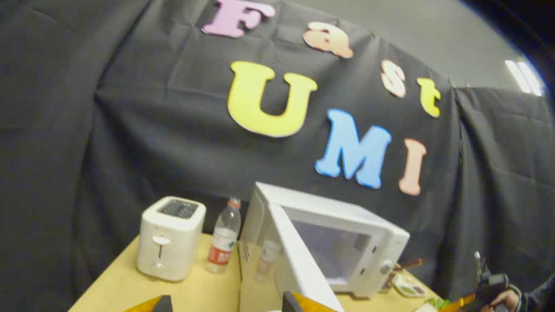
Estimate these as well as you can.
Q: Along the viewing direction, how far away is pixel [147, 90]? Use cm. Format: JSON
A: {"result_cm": 74.0}
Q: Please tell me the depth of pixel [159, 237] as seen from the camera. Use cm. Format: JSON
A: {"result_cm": 41.0}
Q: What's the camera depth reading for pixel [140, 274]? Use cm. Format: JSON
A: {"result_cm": 40.1}
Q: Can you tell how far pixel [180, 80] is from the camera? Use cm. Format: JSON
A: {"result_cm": 79.4}
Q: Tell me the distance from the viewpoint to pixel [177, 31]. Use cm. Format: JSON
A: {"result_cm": 80.5}
